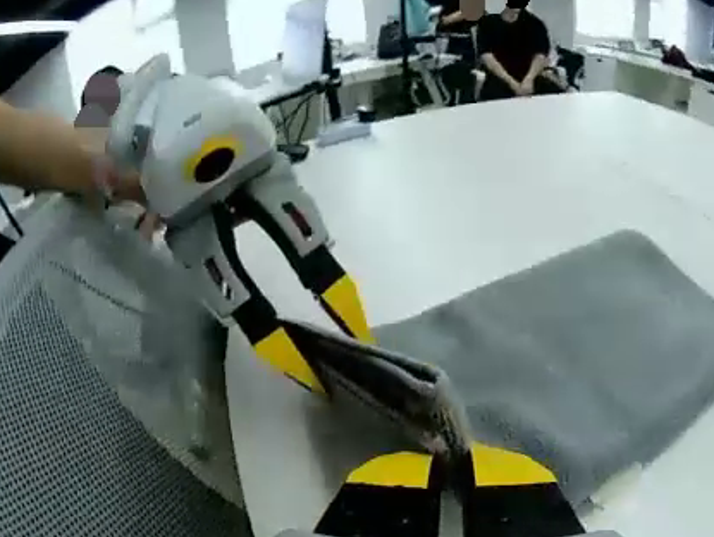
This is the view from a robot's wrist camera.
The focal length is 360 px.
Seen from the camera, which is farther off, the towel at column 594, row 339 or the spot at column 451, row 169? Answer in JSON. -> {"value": "spot at column 451, row 169"}
